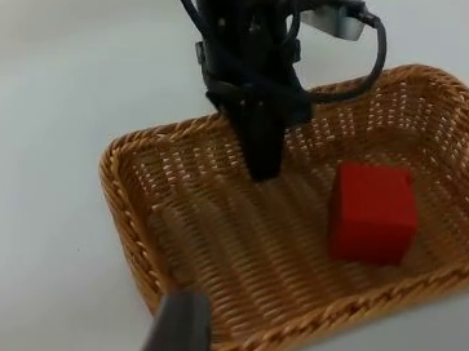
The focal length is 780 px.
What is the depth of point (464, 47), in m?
0.754
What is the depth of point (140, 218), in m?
0.553
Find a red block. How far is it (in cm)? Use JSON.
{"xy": [372, 221], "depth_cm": 54.0}
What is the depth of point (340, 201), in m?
0.555
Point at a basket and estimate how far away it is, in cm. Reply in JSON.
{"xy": [217, 234], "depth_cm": 58.9}
